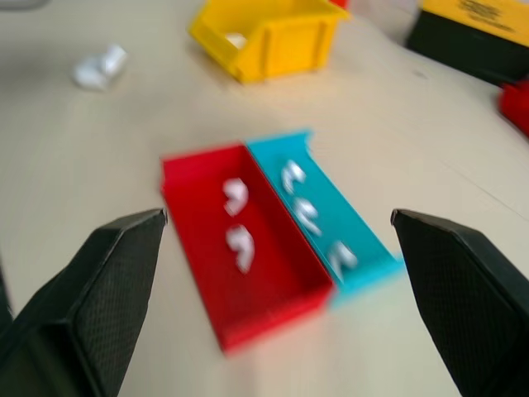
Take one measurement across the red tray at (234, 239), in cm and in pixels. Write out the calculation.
True size: about 7.9 cm
Edge pixels: (189, 258), (289, 217)
Size in pixels = sqrt((289 - 189)^2 + (258 - 217)^2) = 108 px
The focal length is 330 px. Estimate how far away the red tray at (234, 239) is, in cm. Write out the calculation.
Distance from the camera = focal length * true size / size in pixels = 330 * 7.9 / 108 = 24.1 cm
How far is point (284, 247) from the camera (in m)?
0.248
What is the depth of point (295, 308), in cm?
19.6
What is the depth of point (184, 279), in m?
0.226
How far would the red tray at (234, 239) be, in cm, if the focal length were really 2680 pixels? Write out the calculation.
Distance from the camera = focal length * true size / size in pixels = 2680 * 7.9 / 108 = 196.0 cm
